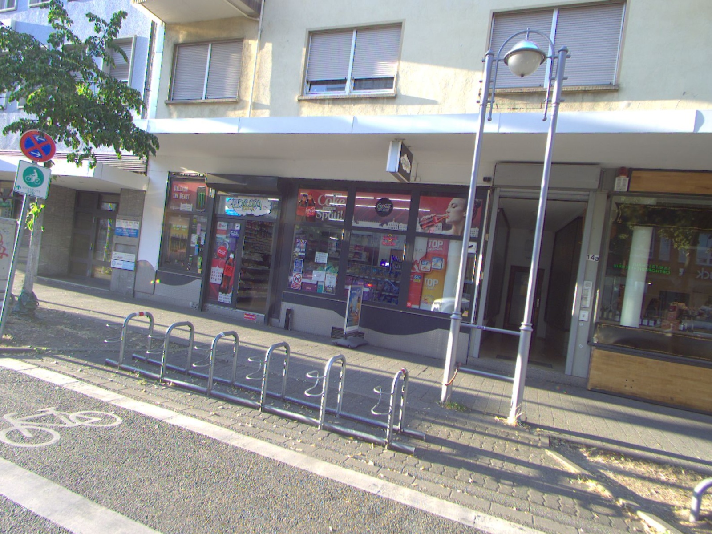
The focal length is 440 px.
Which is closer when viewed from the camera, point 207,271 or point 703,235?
point 703,235

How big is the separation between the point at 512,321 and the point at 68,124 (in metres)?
12.1

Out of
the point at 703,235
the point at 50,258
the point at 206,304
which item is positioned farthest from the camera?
the point at 50,258

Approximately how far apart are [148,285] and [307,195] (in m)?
5.01

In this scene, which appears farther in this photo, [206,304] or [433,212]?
[206,304]

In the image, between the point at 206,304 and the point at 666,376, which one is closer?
the point at 666,376

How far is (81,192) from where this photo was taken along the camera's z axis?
13744 mm

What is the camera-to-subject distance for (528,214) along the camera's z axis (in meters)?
10.5

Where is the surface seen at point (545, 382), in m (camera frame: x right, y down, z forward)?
(3.30, 1.94, 7.69)

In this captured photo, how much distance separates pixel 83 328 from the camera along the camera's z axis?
725cm

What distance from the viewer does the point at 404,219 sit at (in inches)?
348

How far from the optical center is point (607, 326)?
9121 mm

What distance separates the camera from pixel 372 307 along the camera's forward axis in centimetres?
901

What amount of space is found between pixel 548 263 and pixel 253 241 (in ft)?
31.5

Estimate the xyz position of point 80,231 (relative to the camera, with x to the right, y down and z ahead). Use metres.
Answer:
(-8.68, -1.08, 13.64)

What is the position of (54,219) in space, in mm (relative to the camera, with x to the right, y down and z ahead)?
(-9213, -1405, 13246)

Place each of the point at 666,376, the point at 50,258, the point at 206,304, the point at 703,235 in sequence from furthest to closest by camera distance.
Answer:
1. the point at 50,258
2. the point at 206,304
3. the point at 703,235
4. the point at 666,376

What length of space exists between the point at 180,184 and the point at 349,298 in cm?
540

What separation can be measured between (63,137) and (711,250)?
10572 mm

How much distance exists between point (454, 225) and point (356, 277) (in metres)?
2.93

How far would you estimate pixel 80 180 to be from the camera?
10884 mm

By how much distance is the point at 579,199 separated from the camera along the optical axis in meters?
7.72

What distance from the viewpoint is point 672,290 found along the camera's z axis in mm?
15609
